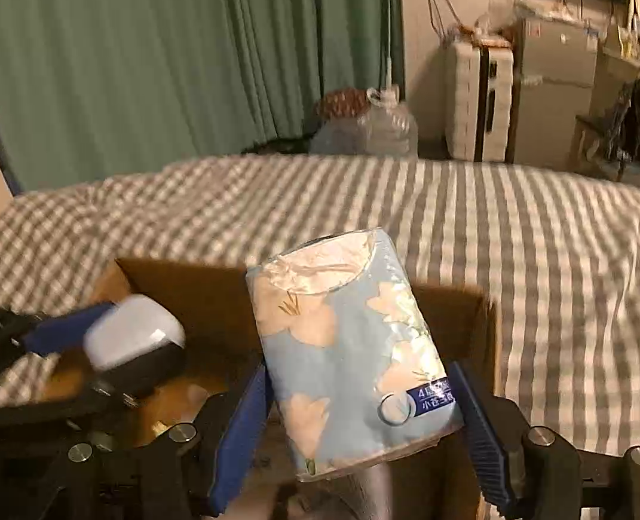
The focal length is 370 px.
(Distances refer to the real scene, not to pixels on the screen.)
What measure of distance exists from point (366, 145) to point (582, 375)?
1372mm

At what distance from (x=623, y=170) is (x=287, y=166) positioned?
1105 mm

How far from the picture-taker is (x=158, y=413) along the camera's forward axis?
24.0cm

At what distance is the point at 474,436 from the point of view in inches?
3.14

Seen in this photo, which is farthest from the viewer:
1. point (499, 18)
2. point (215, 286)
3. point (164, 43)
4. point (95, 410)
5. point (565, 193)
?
point (499, 18)

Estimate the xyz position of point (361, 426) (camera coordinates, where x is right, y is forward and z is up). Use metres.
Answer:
(0.010, 0.094, -0.046)

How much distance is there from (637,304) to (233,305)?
27.4 centimetres

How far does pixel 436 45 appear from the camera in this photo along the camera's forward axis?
1641 mm

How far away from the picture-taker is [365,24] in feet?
5.65

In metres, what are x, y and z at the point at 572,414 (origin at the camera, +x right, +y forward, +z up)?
(0.149, 0.168, -0.093)

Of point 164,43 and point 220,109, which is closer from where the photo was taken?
point 164,43

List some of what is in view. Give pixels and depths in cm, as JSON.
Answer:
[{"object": "box", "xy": [459, 320], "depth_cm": 15.8}, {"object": "blue tissue pack", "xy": [351, 356], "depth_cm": 10.3}]

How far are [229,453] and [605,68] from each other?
2.10 meters

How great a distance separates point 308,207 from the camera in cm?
35.2

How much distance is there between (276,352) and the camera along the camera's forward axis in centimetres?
10.8

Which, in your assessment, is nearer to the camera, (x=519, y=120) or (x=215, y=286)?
(x=215, y=286)

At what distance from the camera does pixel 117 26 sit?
89.2 centimetres

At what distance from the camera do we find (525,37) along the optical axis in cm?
120.0
